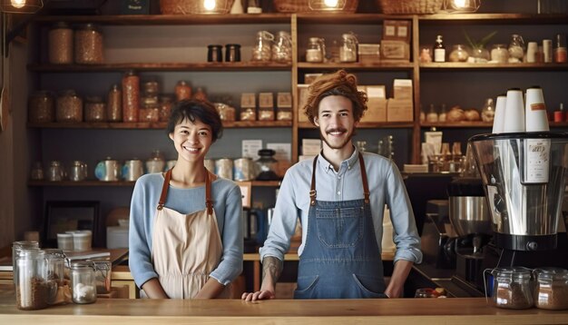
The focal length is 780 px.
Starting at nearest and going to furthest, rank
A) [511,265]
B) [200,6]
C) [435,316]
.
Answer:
[435,316]
[511,265]
[200,6]

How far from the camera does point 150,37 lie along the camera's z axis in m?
5.56

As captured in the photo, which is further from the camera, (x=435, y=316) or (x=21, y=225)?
(x=21, y=225)

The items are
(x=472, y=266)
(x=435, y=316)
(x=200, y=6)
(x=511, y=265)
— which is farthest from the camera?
(x=200, y=6)

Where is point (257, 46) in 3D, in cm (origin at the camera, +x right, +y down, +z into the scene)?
(-18, -78, 528)

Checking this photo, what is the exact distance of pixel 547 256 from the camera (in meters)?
2.63

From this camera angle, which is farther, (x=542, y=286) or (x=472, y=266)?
(x=472, y=266)

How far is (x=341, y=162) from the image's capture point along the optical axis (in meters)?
2.72

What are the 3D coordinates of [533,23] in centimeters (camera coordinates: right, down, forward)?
(175, -98, 548)

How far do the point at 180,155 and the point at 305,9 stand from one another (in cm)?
271

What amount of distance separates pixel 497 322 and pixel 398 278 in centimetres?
57

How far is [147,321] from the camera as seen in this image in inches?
82.9

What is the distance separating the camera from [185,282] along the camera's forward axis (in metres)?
2.67

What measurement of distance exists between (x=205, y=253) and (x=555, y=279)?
116 cm

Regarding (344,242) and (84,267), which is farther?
(344,242)

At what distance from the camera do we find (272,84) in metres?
5.54

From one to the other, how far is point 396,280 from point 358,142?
2803 millimetres

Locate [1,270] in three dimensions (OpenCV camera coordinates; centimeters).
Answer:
(-136, 52, 376)

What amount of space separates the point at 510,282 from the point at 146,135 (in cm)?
380

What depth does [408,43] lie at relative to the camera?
5.29 metres

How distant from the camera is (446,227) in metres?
4.00

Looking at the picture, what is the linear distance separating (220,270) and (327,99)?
0.69m

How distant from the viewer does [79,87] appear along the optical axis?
557cm
